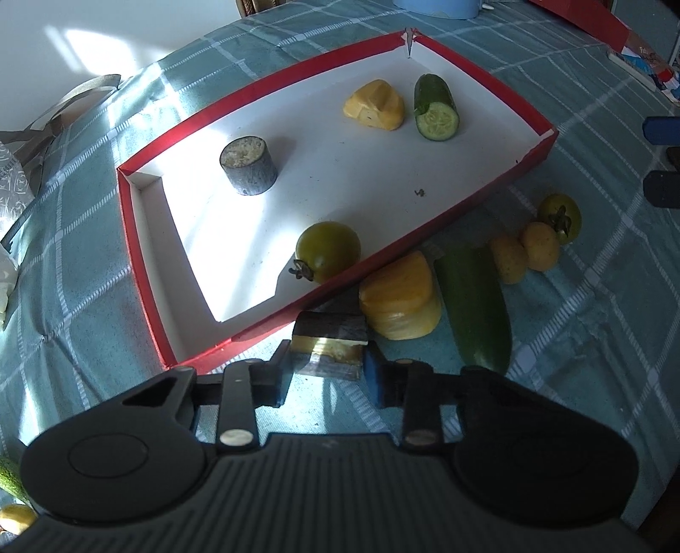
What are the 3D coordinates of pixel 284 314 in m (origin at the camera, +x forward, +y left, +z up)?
(0.147, 0.021, -0.021)

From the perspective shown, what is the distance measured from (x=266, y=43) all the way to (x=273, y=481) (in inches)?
17.94

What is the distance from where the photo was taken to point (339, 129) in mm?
238

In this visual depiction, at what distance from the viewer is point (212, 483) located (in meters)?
0.046

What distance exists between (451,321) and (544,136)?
0.587 feet

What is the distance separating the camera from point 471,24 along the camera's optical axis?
1.111 ft

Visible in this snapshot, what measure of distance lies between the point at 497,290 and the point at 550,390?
0.242ft

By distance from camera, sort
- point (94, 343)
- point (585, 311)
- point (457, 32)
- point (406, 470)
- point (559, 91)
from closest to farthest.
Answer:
point (406, 470) < point (585, 311) < point (94, 343) < point (559, 91) < point (457, 32)

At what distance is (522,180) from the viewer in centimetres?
20.8

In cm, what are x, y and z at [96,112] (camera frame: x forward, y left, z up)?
(33.6, 35.0, 23.6)

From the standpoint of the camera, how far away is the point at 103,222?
0.236 metres

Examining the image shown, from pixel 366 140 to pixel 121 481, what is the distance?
0.246 metres

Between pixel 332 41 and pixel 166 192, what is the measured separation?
27.4 centimetres

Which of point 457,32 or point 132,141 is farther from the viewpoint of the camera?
point 457,32

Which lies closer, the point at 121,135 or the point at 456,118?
the point at 456,118

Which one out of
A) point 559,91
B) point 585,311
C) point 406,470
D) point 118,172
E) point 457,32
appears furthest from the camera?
point 457,32

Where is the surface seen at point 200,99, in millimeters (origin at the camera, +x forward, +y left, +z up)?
(296, 144, 190)

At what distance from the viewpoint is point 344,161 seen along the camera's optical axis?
224mm

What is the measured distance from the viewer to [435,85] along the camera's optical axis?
0.700 ft

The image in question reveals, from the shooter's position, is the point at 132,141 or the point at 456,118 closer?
the point at 456,118

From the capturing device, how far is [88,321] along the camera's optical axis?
194 mm

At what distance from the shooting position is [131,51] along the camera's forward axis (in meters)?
0.432

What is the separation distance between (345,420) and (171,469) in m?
0.121
